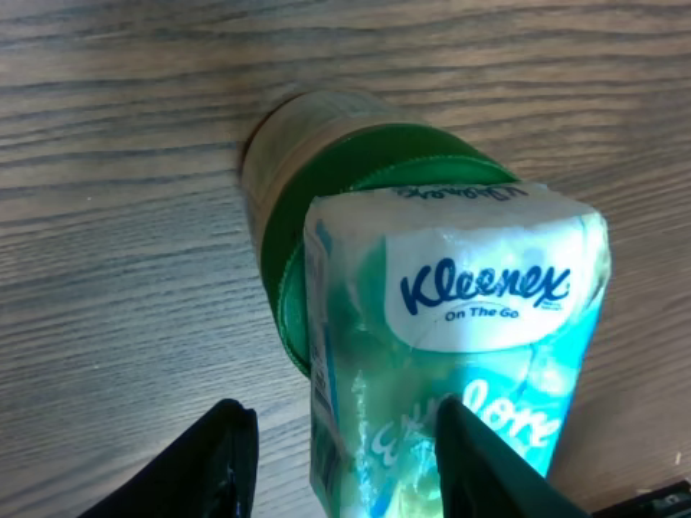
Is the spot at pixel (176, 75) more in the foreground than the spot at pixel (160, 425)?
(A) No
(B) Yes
(B)
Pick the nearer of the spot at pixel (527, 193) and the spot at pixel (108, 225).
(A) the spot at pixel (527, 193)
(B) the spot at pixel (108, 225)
(A)
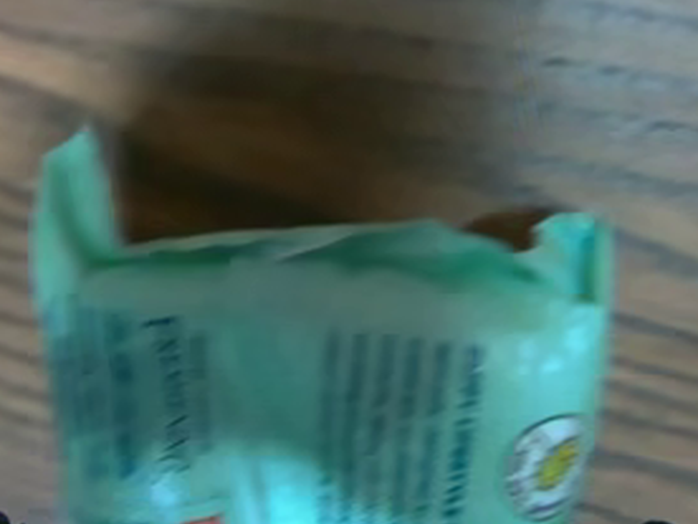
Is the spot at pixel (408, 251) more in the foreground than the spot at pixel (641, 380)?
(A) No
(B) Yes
(B)
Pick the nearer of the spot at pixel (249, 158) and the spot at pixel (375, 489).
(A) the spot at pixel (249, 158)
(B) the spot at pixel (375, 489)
(B)
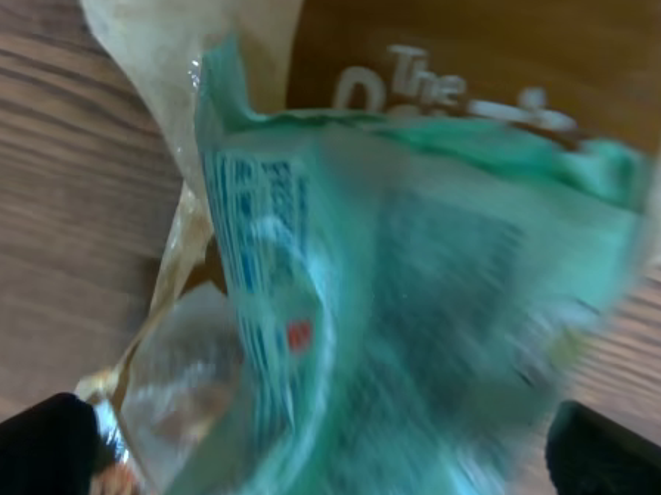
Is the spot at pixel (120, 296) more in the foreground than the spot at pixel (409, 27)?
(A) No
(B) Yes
(A)
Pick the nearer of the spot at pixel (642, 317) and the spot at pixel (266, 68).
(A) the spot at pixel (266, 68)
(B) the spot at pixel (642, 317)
(A)
